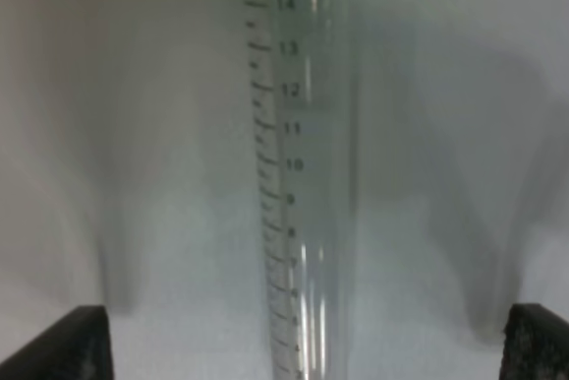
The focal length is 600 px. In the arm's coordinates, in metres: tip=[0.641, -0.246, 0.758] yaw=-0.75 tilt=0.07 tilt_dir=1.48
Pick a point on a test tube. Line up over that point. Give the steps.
Test tube: pixel (302, 203)
Spot straight below the gripper: (301, 321)
Gap right in the picture ~ 0.000 m
Gap up in the picture ~ 0.027 m
Picture right, in the arm's axes = (cos(yaw), sin(yaw)) = (cos(-0.75), sin(-0.75)) = (0.732, -0.682)
Picture up, in the arm's axes = (-sin(yaw), cos(yaw)) = (0.682, 0.732)
Move = gap right * picture right + gap up * picture up = 0.000 * (0.732, -0.682) + 0.027 * (0.682, 0.732) = (0.018, 0.020) m
Goal = tip + move = (0.641, -0.246) + (0.018, 0.020) = (0.659, -0.226) m
Distance to move = sqrt(0.018**2 + 0.020**2) = 0.027 m
Already lined up (within 0.02 m)? 0.027 >= 0.02, so no
